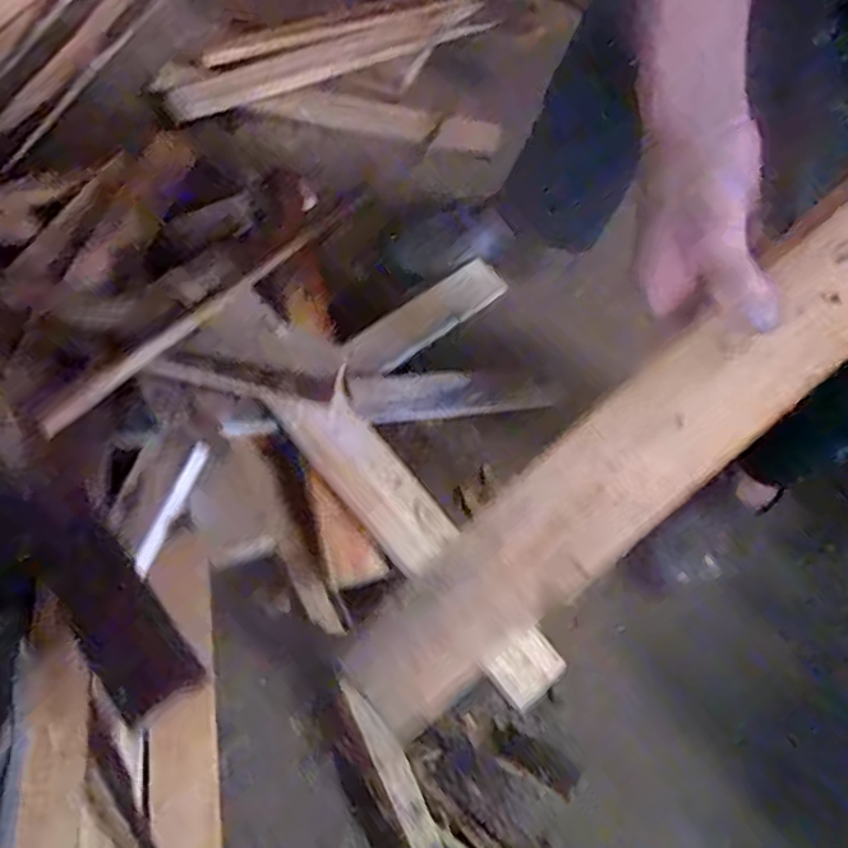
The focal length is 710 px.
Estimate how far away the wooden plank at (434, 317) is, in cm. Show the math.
Opposite edges: (349, 370), (495, 271)
Physical size: about 19.9 cm
Size in the image = sqrt((495 - 349)^2 + (370 - 271)^2) = 176 px
Depth = focal length * physical size / size in the image = 710 * 19.9 / 176 = 80.3 cm
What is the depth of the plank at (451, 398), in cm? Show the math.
Opposite edges: (351, 402), (554, 388)
Physical size: about 21.5 cm
Size in the image = sqrt((554 - 351)^2 + (402 - 388)^2) = 203 px
Depth = focal length * physical size / size in the image = 710 * 21.5 / 203 = 75.2 cm
